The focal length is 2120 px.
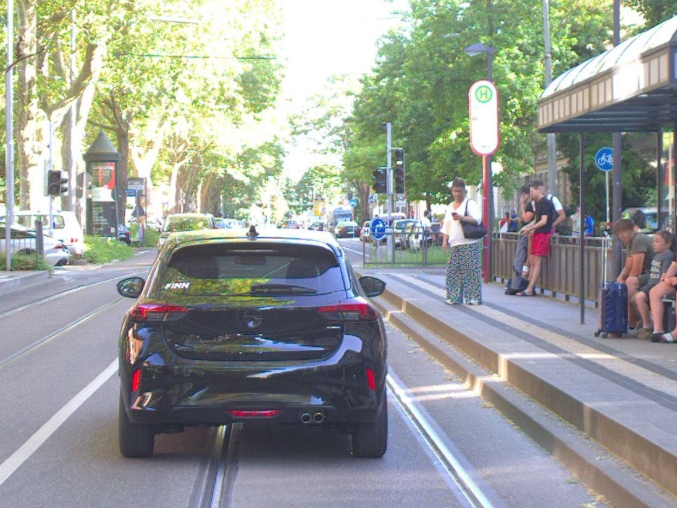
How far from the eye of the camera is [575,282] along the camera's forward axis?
32.5 m

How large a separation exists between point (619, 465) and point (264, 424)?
6.94ft

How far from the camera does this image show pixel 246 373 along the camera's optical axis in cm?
1247

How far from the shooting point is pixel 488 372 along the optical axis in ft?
61.5

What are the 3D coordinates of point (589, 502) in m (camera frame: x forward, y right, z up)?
(11.20, 1.32, -1.30)

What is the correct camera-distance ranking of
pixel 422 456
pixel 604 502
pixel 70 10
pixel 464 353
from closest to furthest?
1. pixel 604 502
2. pixel 422 456
3. pixel 464 353
4. pixel 70 10

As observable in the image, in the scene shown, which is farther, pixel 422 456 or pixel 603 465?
pixel 422 456

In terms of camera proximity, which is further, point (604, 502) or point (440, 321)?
point (440, 321)

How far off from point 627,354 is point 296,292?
6.58 meters

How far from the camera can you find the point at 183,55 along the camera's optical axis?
2791 inches

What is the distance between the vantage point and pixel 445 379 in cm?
1962

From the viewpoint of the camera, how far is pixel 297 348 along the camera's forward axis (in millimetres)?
12565

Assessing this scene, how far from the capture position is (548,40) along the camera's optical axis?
7588cm

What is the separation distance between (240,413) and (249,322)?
567mm

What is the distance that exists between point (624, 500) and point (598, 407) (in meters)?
2.32

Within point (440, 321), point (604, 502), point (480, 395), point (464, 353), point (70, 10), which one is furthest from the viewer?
point (70, 10)

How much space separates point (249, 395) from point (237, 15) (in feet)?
195

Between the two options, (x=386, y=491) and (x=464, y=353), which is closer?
(x=386, y=491)

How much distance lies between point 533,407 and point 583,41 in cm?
6264

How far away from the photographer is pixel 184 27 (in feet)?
232

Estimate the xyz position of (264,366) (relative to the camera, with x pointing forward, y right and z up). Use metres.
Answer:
(12.53, -0.44, -0.66)

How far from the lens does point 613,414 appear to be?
42.3 feet

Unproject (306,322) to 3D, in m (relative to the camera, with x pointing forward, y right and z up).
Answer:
(12.48, -0.19, -0.40)
